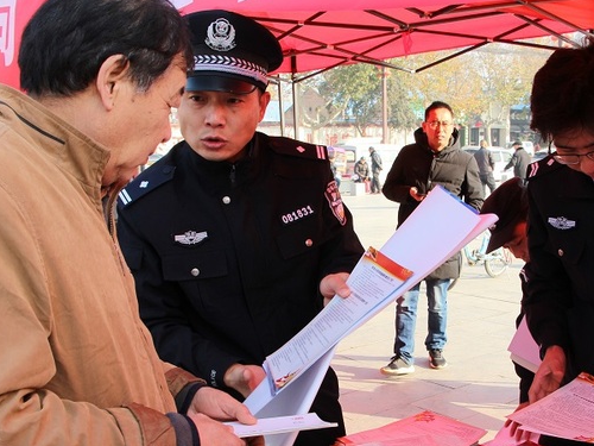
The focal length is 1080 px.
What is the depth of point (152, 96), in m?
1.829
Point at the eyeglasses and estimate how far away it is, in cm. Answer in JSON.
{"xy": [591, 155], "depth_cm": 240.2}
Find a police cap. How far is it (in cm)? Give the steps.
Pixel: (231, 52)
Edges: (190, 39), (277, 67)
Size in the image = sqrt((277 - 190)**2 + (67 - 39)**2) = 91 px
Physical size ~ 21.1 cm
Depth = focal length * physical size / size in the image = 1080 * 21.1 / 91 = 250.4 cm
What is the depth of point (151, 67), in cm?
181.0
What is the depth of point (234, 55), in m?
2.498
